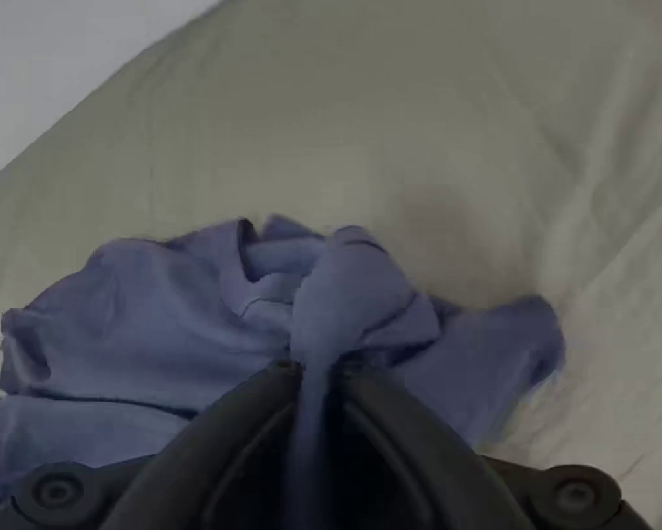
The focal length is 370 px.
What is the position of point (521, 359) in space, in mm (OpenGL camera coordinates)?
(82, -45, -147)

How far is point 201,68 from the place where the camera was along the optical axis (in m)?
0.442

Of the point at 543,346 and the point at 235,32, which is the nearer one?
the point at 543,346

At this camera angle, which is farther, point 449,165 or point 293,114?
point 293,114

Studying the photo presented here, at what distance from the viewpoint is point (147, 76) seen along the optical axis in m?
0.527

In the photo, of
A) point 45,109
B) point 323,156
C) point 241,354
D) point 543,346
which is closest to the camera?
point 543,346

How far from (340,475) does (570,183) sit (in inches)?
7.53

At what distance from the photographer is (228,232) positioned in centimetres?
25.5

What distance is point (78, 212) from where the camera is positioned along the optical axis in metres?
0.387

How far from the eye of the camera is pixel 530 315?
16.0 cm

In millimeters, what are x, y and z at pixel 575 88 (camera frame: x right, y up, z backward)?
(175, 114, -200)

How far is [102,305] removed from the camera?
0.872 ft

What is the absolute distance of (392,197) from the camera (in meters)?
0.229

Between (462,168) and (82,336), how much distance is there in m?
0.312

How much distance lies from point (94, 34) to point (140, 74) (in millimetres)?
258

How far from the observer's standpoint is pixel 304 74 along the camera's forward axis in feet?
1.078

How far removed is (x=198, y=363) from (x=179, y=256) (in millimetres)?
85

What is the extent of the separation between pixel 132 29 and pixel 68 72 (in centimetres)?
20.9

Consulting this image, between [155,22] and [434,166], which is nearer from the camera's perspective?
[434,166]

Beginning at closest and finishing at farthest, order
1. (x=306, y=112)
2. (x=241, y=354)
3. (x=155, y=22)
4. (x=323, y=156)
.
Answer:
(x=241, y=354)
(x=323, y=156)
(x=306, y=112)
(x=155, y=22)

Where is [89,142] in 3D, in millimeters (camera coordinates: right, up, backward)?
(-395, 179, -489)

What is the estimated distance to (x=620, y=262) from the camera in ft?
0.513

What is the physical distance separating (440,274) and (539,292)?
5.4 centimetres
